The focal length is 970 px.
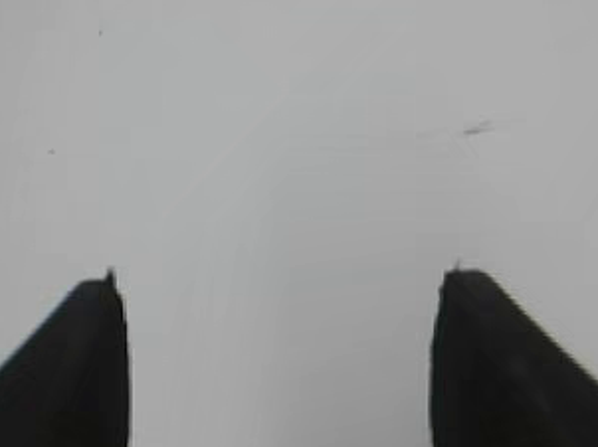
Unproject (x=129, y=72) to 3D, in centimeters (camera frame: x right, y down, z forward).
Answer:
(-7.0, -6.3, 40.0)

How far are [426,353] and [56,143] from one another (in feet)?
0.544

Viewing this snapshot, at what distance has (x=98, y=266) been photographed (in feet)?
1.180

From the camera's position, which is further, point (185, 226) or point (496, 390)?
point (185, 226)

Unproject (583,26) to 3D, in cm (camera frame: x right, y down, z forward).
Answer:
(12.0, -8.3, 40.6)

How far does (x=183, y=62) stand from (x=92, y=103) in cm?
4.1

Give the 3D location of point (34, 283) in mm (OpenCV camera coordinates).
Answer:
(-96, 22, 357)

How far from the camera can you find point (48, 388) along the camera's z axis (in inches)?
3.60

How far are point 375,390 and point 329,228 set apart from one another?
0.208ft

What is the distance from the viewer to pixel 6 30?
411 millimetres

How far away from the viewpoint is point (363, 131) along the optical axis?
1.260ft

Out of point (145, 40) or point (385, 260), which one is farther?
point (145, 40)

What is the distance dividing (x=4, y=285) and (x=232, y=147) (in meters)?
0.100

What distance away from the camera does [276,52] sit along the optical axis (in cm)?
40.3

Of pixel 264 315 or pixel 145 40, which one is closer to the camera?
pixel 264 315

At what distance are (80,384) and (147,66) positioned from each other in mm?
319

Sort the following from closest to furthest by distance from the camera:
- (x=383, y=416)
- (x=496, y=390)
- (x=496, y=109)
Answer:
1. (x=496, y=390)
2. (x=383, y=416)
3. (x=496, y=109)

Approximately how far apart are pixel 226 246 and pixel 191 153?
4.4cm

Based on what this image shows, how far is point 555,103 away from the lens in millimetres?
389

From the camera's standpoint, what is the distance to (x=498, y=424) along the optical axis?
0.313 feet

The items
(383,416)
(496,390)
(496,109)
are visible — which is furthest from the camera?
(496,109)

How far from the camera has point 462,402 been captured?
0.354 feet

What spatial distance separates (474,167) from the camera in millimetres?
376
